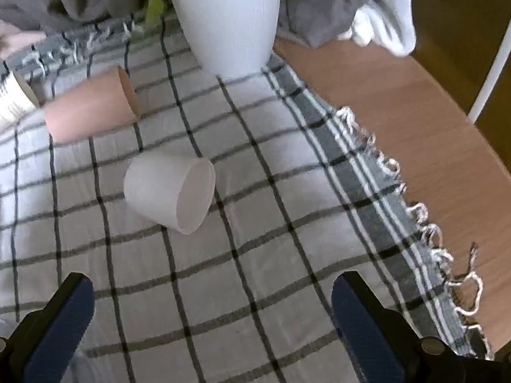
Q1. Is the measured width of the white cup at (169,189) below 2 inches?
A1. no

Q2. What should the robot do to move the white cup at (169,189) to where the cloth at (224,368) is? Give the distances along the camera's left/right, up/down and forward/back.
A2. 1.8 inches right, 5.7 inches down, 1.2 inches back

